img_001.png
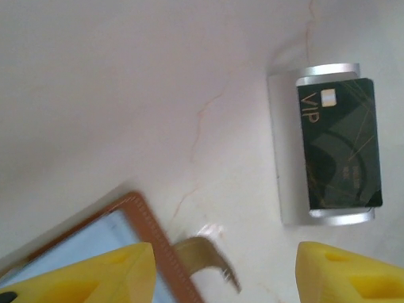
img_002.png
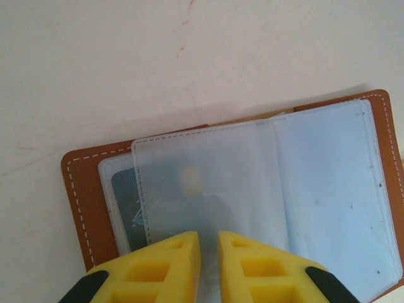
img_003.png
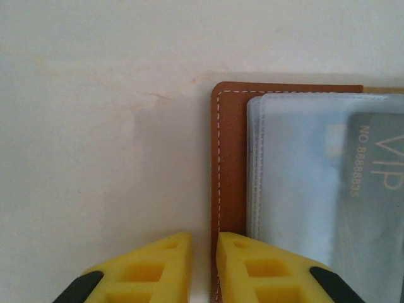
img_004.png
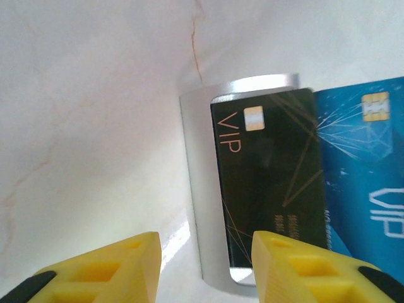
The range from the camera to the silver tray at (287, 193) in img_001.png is 22 centimeters.
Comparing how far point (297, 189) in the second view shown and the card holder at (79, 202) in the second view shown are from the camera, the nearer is the card holder at (79, 202) in the second view shown.
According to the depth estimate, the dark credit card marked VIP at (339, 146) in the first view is 20 centimeters from the camera.
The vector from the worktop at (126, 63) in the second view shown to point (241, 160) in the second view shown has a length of 6 centimeters.
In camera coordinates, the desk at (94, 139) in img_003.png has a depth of 8 centimeters.
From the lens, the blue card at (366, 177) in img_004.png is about 10 centimeters away.
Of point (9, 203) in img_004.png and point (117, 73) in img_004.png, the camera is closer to point (9, 203) in img_004.png.
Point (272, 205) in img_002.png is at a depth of 11 centimeters.
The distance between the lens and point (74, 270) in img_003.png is 9 centimeters.
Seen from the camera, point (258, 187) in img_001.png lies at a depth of 21 centimeters.
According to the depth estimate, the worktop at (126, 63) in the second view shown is 10 centimeters from the camera.
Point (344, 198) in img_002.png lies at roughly 12 centimeters from the camera.
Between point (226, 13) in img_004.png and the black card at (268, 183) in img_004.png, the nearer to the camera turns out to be the black card at (268, 183) in img_004.png.
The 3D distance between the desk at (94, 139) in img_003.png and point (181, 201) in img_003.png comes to 4 centimeters.
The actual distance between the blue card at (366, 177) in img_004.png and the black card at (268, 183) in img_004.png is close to 4 centimeters.
